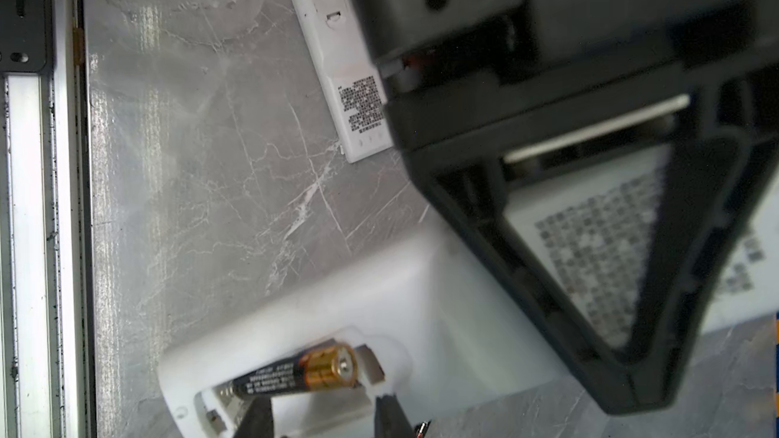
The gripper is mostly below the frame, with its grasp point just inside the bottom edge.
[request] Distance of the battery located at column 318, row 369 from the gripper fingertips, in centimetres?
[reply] 1.3 centimetres
